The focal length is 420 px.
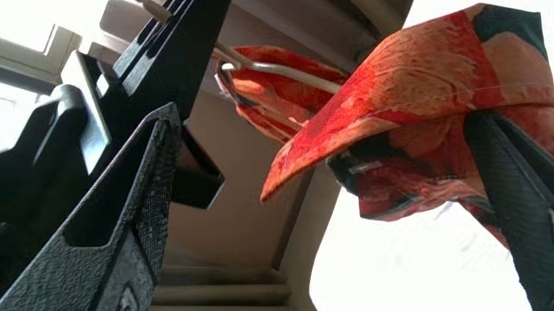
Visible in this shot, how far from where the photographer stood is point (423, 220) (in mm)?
828

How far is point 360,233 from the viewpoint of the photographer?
945mm

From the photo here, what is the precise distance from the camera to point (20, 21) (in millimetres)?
1375

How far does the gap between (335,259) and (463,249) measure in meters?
0.302

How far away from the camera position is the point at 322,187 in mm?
1918

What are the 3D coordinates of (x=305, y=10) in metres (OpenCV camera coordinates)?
(0.125, -0.638, 1.815)

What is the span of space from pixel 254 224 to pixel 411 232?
3.412 feet

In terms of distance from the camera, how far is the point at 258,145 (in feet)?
5.895

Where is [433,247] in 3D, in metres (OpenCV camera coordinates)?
(0.304, 0.178, 0.814)

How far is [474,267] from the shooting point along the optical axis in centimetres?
75.0

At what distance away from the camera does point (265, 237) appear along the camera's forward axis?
187.0 cm

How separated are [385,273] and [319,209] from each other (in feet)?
3.363

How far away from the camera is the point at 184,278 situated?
1.539 metres

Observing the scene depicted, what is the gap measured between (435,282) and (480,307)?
3.57 inches

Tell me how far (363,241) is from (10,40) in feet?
4.217

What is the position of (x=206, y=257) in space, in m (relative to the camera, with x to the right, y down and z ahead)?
(-0.272, 0.396, 1.663)

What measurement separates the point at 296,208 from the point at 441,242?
1.178 meters

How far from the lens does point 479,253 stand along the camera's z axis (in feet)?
2.459
